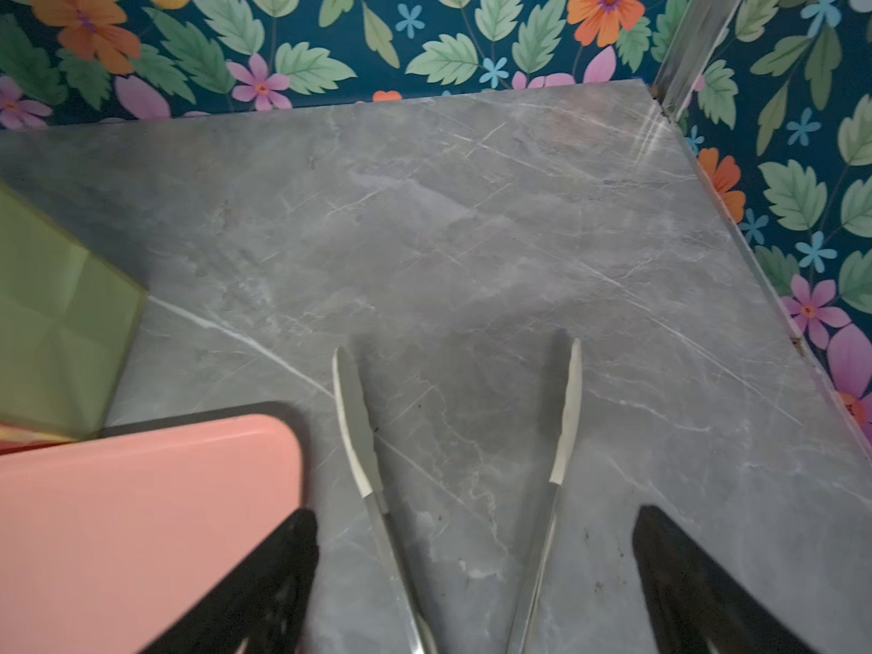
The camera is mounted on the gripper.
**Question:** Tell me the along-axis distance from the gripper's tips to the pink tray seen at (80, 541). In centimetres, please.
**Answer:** 8 centimetres

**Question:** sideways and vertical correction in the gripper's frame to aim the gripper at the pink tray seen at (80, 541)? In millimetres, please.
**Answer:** 228 millimetres left, 118 millimetres down

